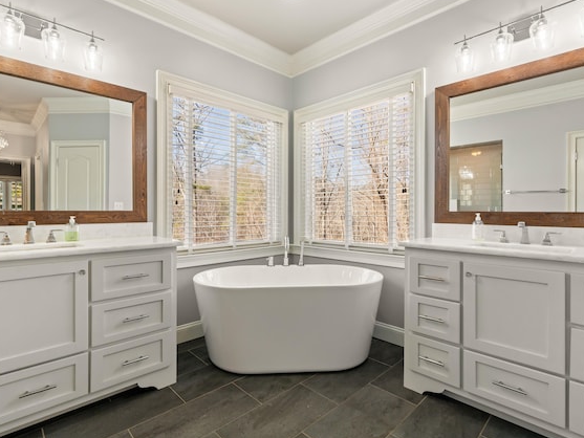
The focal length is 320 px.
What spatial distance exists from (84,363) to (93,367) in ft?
0.19

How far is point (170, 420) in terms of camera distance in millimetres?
1700

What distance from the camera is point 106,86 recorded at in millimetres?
2261

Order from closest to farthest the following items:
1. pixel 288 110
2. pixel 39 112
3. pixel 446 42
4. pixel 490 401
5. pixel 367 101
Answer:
pixel 490 401
pixel 39 112
pixel 446 42
pixel 367 101
pixel 288 110

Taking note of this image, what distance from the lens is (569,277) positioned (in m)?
1.48

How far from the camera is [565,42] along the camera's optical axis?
75.4 inches

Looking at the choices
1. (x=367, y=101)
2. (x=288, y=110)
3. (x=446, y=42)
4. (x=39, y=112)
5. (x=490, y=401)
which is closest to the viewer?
(x=490, y=401)

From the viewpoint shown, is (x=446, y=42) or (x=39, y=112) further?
(x=446, y=42)

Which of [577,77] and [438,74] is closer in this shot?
[577,77]

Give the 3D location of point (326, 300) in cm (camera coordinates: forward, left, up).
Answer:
(214, -23, -54)

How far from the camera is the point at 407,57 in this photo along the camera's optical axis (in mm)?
2616

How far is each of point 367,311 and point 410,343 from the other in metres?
0.35

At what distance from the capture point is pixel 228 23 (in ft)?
9.27

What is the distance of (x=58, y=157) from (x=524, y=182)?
9.76 ft

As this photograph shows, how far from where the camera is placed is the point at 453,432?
64.6 inches

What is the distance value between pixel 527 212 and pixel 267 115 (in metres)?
2.36

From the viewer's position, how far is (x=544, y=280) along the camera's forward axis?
1.53 m

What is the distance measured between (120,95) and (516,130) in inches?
106

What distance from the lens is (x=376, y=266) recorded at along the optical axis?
2.84 metres

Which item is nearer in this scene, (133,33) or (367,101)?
(133,33)

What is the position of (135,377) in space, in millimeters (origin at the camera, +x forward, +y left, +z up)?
(1890, 918, -934)

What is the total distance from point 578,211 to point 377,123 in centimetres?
153

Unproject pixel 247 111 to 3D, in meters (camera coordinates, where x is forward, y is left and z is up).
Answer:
(3.16, 0.43, 1.05)
